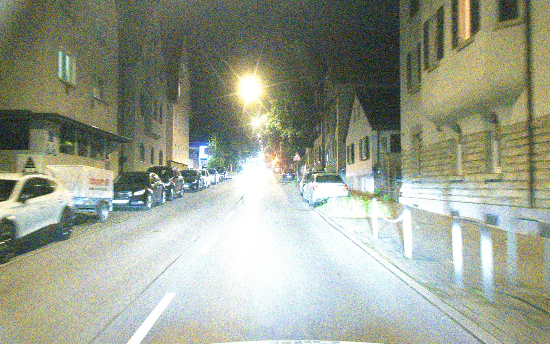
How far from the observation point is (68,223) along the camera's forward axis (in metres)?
11.0

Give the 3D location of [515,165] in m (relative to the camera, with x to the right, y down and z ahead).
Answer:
(5.97, -0.10, 11.70)

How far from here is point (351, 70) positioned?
130 ft

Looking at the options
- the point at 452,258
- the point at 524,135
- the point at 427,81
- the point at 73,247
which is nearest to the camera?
the point at 452,258

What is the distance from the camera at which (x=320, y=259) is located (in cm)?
839

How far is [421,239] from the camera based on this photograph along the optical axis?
10.4 meters

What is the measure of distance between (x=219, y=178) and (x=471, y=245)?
39.5 meters

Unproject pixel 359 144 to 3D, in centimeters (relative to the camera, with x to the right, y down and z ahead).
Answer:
(535, -155, 3088)

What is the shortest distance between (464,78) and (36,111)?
15.5 metres

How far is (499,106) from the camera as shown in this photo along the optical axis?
12114 millimetres

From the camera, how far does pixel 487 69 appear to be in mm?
11636

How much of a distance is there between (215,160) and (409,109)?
175 feet

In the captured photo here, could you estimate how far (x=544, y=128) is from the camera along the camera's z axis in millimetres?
10414

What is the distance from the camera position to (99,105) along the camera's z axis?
24.0m

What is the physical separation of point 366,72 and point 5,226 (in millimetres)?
34817

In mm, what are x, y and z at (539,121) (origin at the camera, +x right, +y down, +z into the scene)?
(5987, -1037, 10642)

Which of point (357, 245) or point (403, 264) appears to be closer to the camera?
point (403, 264)

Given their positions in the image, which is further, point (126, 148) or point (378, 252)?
point (126, 148)

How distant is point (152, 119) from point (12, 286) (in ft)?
90.4

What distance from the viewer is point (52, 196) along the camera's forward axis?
10293 mm

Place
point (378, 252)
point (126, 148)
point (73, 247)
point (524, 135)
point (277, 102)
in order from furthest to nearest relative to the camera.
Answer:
1. point (277, 102)
2. point (126, 148)
3. point (524, 135)
4. point (73, 247)
5. point (378, 252)

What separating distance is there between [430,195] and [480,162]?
4.26 m
